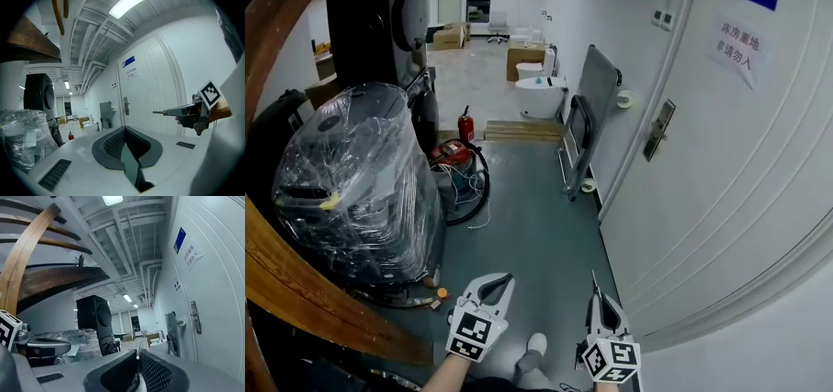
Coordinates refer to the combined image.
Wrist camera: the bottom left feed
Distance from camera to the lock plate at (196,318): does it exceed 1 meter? Nope
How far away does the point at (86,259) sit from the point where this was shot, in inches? Close to 138.2 inches.
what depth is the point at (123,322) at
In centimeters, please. The camera is 487.6 centimeters from the point at (123,322).
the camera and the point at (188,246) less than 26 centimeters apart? Nope
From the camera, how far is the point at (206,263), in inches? Close to 16.3 inches.
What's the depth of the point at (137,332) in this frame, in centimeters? Estimated at 437.0 centimeters.
